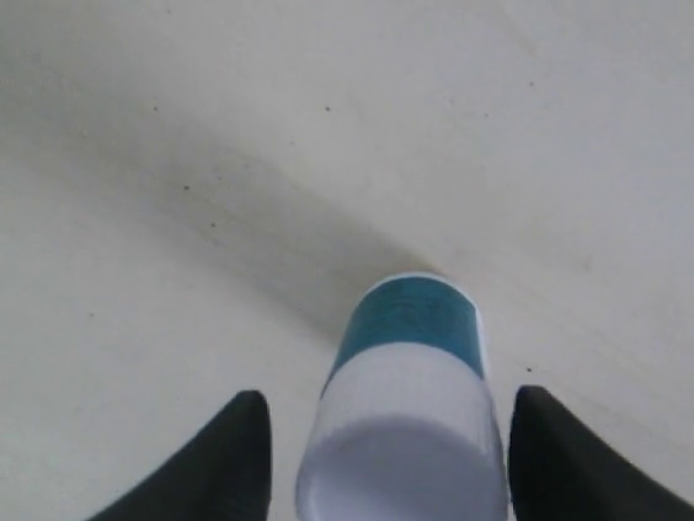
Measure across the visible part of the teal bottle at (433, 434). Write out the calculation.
Actual span ~ 3.4 cm
Edge pixels: (318, 405), (501, 451)
Apparent span = sqrt((501 - 318)**2 + (451 - 405)**2) = 189 px
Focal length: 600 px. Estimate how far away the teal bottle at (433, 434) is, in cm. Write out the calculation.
Depth = focal length * actual span / apparent span = 600 * 3.4 / 189 = 10.8 cm
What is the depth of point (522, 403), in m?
0.109
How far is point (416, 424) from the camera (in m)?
0.098
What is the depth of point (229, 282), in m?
0.173
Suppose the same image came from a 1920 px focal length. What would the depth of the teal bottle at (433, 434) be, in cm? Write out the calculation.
Depth = focal length * actual span / apparent span = 1920 * 3.4 / 189 = 34.5 cm
